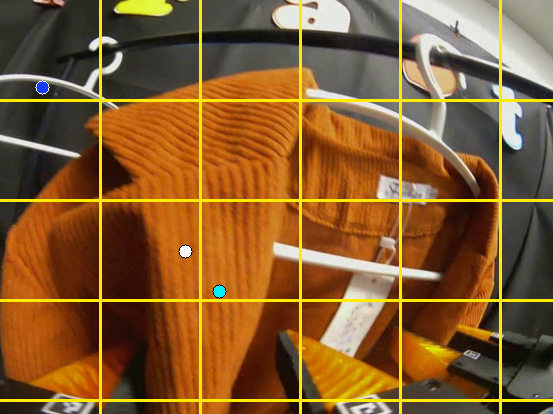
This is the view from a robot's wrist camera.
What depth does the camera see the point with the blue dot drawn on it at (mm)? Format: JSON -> {"value_mm": 565}
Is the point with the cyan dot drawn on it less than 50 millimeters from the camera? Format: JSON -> {"value": false}
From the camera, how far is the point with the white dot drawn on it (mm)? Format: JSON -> {"value_mm": 85}
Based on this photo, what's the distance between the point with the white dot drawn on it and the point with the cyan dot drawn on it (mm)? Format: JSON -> {"value_mm": 18}
